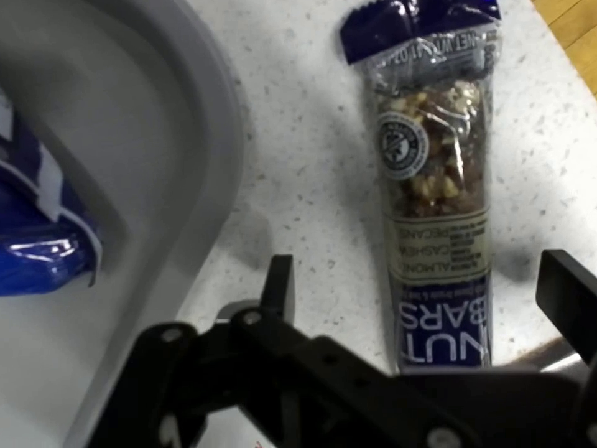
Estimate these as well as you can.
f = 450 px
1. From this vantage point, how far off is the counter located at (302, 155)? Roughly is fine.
16 cm
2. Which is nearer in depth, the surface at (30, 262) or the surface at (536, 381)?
the surface at (536, 381)
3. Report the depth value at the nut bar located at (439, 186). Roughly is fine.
13 cm
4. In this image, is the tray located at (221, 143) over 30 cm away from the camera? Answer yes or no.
no
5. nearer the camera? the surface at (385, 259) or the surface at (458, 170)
the surface at (458, 170)
